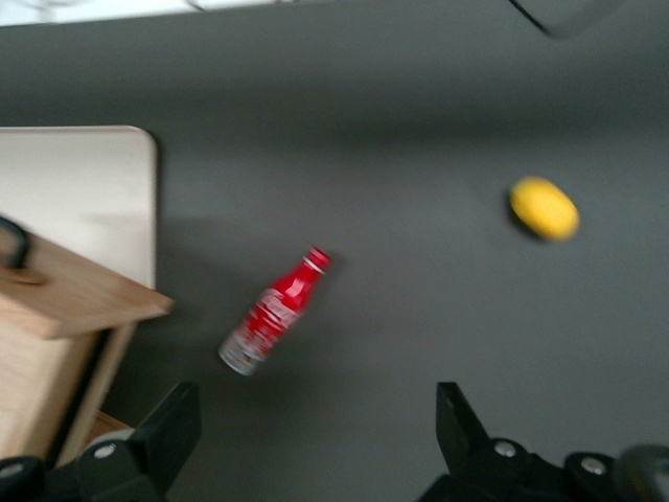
> Is point (628, 206) nearer the camera than point (471, 429) is? True or false?
False
> What's the depth of point (354, 423) in this frame, in centimetres?
About 55 centimeters
> Give me the range from the camera to point (586, 302). [centimetres]
About 52 centimeters
> what is distance of point (266, 233) to the camera
[centimetres]
About 55 centimeters
> How far from the camera would you say point (531, 141) is, in centimetres?
About 52 centimeters
> i need the depth for point (185, 41)
[centimetres]
About 55 centimeters
> How much is the distance from point (185, 41) to point (531, 141), in centimetres?
About 48 centimeters
